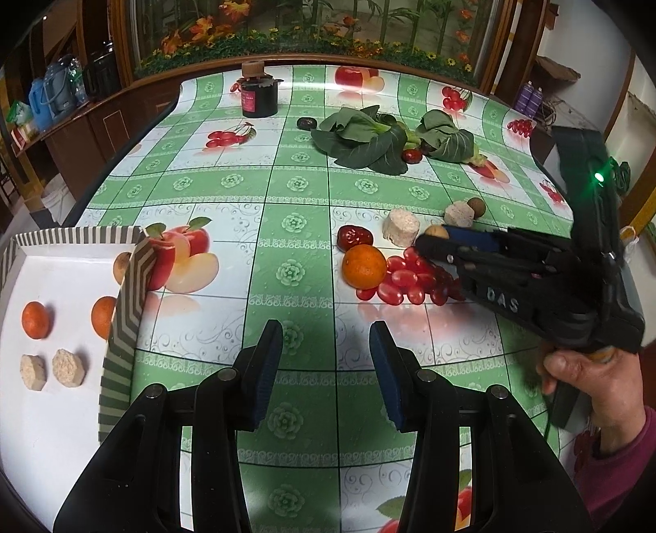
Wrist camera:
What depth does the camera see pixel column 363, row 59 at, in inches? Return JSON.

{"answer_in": 32.4}

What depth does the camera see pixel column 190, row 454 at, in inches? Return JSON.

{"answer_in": 4.0}

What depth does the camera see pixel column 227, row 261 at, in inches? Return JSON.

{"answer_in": 7.1}

